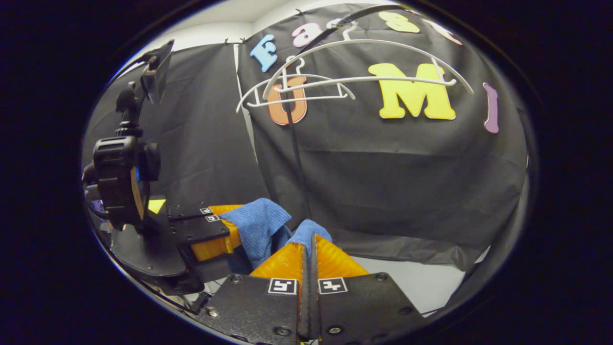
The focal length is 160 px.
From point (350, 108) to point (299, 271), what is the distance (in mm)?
656

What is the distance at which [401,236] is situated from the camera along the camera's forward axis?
0.786 m

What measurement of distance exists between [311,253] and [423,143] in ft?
2.112

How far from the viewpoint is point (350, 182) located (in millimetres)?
729

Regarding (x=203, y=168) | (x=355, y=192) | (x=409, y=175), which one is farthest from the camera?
(x=203, y=168)

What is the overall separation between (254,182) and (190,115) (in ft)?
2.408

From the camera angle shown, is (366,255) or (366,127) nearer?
(366,127)

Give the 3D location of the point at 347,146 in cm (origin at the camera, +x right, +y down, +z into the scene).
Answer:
(18.0, -14.8, 65.3)

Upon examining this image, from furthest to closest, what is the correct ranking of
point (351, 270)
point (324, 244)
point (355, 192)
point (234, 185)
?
point (234, 185)
point (355, 192)
point (324, 244)
point (351, 270)

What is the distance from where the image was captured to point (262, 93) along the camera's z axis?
2.251 ft

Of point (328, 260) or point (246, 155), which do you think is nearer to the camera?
point (328, 260)

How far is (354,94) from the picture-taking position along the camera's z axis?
53.0cm

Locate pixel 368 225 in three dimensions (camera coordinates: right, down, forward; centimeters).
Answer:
(36.9, 33.8, 82.1)

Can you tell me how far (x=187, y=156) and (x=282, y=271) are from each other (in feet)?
3.421

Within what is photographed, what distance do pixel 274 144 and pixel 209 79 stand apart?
807mm

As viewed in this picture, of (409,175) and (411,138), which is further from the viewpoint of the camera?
(409,175)

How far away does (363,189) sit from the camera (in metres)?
0.716

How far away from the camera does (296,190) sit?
911 millimetres

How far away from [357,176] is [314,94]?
480 millimetres

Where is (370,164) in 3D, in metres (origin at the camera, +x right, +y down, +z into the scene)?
(0.281, -0.061, 0.640)

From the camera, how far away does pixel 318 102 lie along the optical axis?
0.619m

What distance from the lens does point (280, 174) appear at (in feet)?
2.949

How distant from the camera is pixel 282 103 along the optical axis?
679mm
